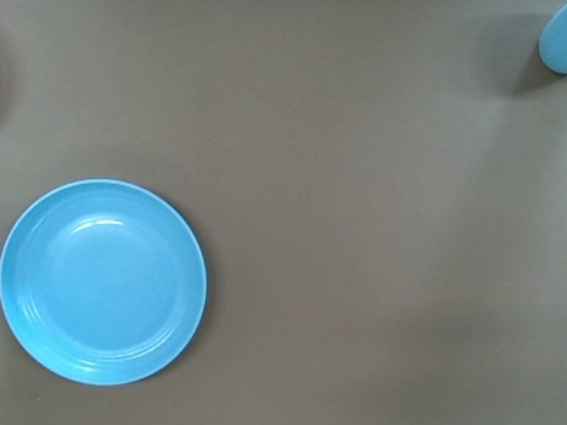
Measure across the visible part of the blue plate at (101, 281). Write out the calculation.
Real size ≈ 19.8 cm
Edge pixels: (102, 179), (102, 383)
Apparent size = 383 - 179 = 204 px
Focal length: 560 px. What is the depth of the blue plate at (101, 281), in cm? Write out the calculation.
Depth = focal length * real size / apparent size = 560 * 19.8 / 204 = 54.4 cm
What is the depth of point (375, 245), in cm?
55.1
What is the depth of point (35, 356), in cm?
54.0
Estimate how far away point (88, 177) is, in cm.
54.5
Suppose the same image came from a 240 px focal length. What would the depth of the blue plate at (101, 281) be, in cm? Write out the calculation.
Depth = focal length * real size / apparent size = 240 * 19.8 / 204 = 23.3 cm
